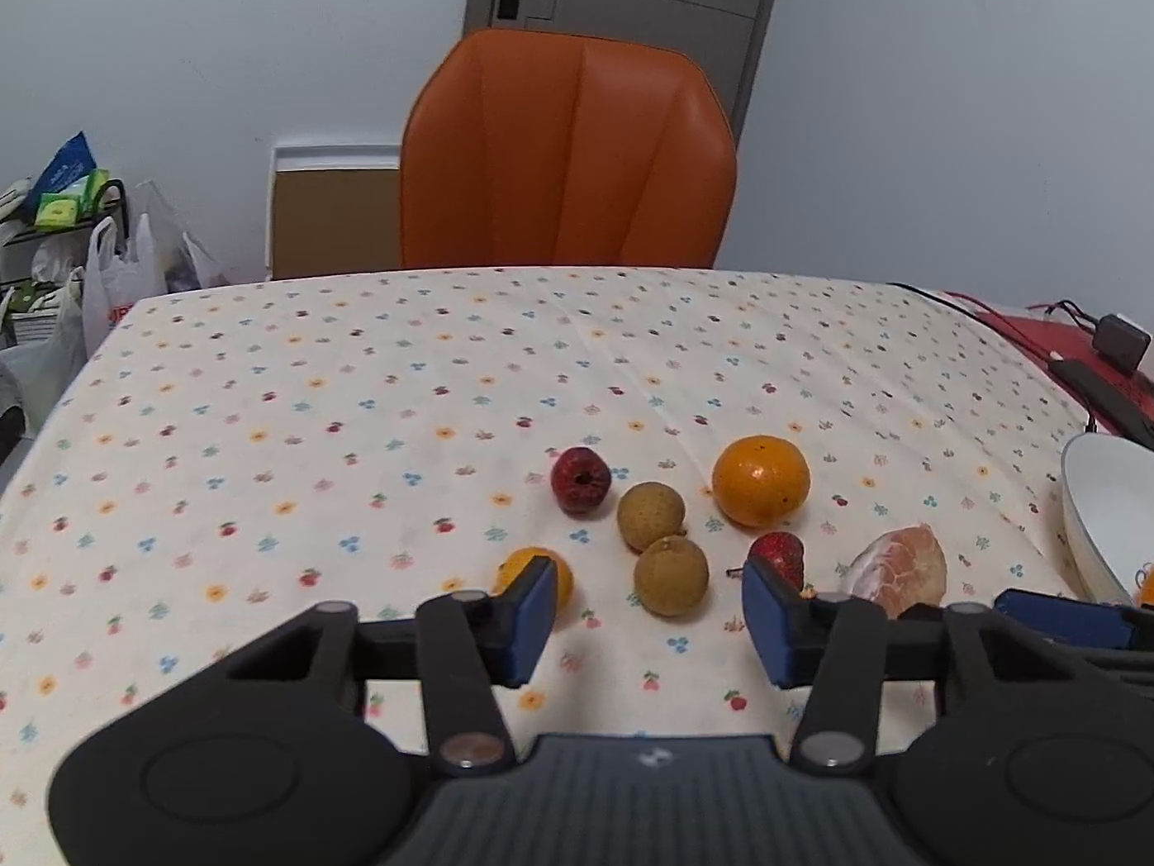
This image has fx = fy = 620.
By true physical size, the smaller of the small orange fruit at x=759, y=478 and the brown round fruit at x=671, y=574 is the brown round fruit.
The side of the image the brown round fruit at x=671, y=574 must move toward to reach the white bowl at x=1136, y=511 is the right.
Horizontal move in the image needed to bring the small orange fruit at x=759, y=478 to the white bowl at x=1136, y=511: right.
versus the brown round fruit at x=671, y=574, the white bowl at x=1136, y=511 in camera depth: farther
